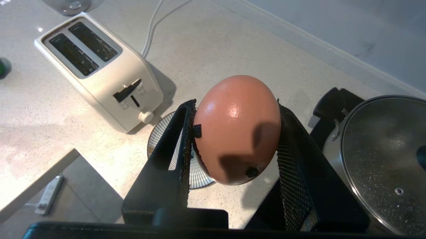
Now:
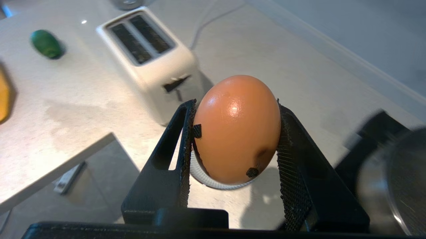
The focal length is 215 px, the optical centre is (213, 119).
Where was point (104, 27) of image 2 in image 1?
[41, 40]
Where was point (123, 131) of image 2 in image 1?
[86, 145]
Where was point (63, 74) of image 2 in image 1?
[11, 94]
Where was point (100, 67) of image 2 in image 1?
[52, 82]
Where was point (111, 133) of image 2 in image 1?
[74, 150]
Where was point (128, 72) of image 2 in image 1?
[74, 85]
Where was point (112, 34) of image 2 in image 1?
[51, 46]
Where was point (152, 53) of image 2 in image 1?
[98, 62]
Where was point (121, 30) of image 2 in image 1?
[61, 41]
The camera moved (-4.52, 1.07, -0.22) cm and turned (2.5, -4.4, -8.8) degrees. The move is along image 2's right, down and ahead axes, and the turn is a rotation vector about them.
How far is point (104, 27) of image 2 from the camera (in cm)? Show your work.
In image 1: (41, 40)
Lens distortion: small
Corrected for the turn = (41, 40) rotated by (-2.5, 4.4, 8.8) degrees = (81, 32)
Shift in x = 81 − 104 = -23 px
Pixels from centre = 81 − 213 = -132 px
Depth = (focal length × move right − pixels from centre × move ahead) ÷ shift = (215 × (-4.52) − (-132) × (-0.22)) ÷ (-23) = (-971.8 − 29.04) ÷ (-23) = -1000.84 ÷ (-23) = 43.5 cm
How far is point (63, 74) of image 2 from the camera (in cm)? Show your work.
In image 1: (11, 94)
Lens distortion: small
Corrected for the turn = (11, 94) rotated by (-2.5, 4.4, 8.8) degrees = (46, 78)
Shift in x = 46 − 63 = -17 px
Pixels from centre = 46 − 213 = -167 px
Depth = (focal length × move right − pixels from centre × move ahead) ÷ shift = (215 × (-4.52) − (-167) × (-0.22)) ÷ (-17) = (-971.8 − 36.74) ÷ (-17) = -1008.54 ÷ (-17) = 59.3 cm
